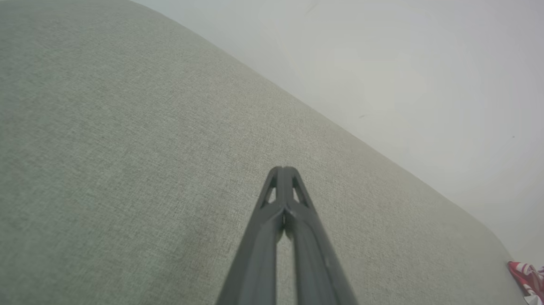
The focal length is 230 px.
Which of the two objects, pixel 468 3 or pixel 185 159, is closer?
pixel 185 159

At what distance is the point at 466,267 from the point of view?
0.30 metres

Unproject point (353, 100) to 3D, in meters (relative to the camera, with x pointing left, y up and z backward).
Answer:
(-0.220, 0.139, -0.610)

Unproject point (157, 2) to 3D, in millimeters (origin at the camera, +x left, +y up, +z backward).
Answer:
(265, 350, -536)

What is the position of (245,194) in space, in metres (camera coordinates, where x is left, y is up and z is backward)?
(0.023, -0.037, -0.195)

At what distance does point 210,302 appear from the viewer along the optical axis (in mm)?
133

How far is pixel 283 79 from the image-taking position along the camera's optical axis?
0.60m

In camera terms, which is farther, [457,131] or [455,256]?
[457,131]

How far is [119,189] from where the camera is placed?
15.0 cm

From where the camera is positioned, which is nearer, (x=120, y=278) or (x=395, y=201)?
(x=120, y=278)

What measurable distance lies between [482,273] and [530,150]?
1.832 feet

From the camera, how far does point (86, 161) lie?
0.15m

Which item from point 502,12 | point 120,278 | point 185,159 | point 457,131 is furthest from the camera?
point 457,131

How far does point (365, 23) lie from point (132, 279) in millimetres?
605

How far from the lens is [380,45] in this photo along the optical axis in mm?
532

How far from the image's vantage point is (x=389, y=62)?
1.799ft

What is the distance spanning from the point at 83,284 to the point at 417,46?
67.6 cm

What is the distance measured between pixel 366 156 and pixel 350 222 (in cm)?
19.1

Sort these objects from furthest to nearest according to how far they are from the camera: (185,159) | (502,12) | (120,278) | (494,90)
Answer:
(494,90), (502,12), (185,159), (120,278)

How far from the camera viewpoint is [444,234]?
0.34 m

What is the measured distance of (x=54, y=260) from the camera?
0.11m

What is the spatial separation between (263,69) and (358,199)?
43.7cm

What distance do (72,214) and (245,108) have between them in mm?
203
